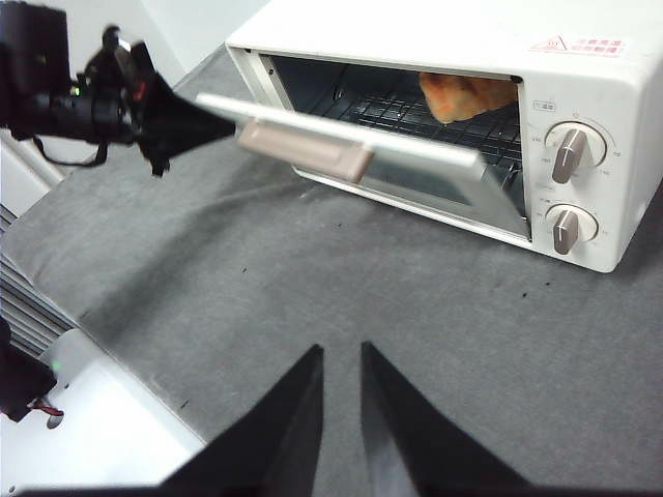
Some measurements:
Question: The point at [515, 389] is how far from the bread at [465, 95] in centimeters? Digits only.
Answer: 23.2

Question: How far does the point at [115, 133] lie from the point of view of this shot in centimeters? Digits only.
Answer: 43.2

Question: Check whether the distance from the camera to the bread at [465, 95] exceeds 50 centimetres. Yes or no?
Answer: no

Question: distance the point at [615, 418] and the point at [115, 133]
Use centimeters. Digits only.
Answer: 47.0

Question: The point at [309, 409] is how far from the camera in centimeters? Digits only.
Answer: 9.2

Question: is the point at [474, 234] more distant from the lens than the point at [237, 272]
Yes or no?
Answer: no

